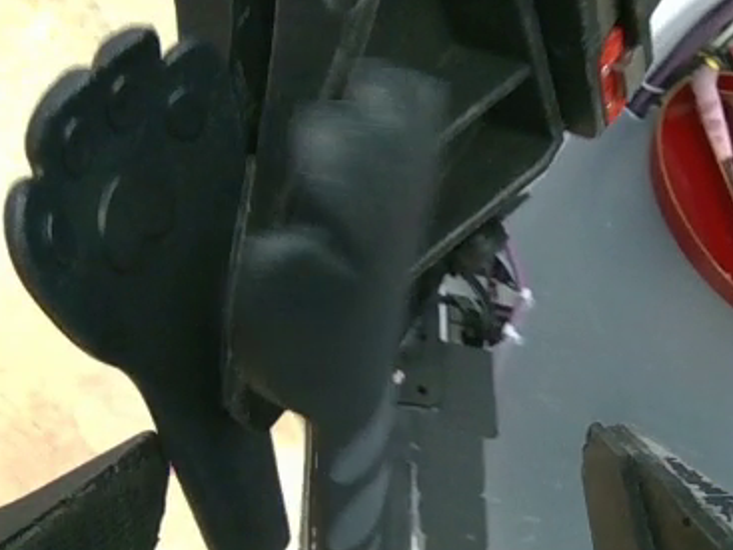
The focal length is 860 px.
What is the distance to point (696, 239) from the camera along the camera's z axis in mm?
709

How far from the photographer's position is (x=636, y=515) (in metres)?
0.114

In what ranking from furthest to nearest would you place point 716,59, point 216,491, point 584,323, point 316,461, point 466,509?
point 716,59
point 584,323
point 466,509
point 216,491
point 316,461

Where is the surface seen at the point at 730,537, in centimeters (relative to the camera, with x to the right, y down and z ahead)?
(4.0, 2.9, 9.0)

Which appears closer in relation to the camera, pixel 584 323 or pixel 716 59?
pixel 584 323

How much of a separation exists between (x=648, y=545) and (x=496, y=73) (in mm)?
81

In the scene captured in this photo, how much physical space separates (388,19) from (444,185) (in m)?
0.038

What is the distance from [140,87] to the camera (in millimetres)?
114

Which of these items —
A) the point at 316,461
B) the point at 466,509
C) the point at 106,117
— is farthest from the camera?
the point at 466,509

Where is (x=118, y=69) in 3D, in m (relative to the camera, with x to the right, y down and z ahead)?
(-0.031, -0.026, 0.111)

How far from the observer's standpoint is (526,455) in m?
0.572

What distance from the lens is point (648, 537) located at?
0.357ft

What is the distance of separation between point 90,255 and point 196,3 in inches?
1.78

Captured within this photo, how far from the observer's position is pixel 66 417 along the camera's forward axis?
48.1 cm

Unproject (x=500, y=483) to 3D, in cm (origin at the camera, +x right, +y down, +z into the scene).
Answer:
(8.8, 13.6, 55.4)

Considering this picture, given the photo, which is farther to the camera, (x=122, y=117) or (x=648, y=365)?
(x=648, y=365)

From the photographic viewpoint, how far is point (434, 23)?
5.67 inches

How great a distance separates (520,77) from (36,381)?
407 mm

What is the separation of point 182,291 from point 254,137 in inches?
1.05

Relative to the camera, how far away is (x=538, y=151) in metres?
0.162

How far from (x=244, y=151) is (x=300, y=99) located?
1.5cm

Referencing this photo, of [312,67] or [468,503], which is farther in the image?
[468,503]

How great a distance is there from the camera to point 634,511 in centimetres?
11.6
